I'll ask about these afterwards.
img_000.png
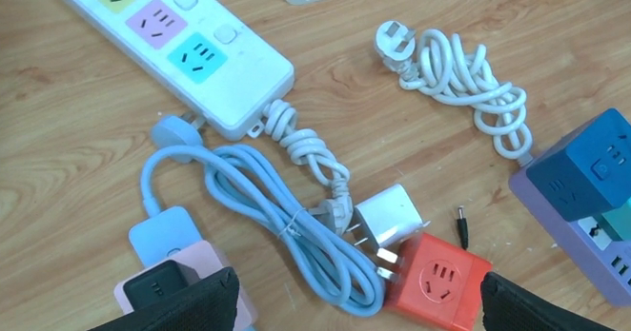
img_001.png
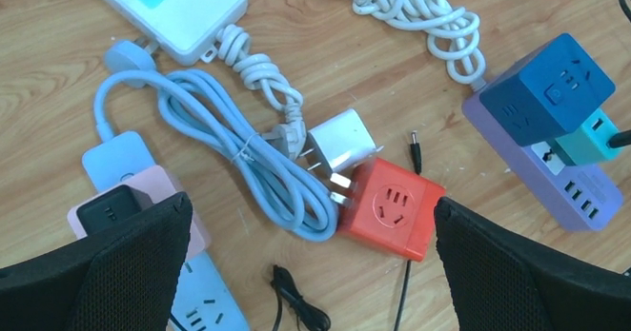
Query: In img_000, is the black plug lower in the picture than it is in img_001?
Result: Yes.
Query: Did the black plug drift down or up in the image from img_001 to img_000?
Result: Down.
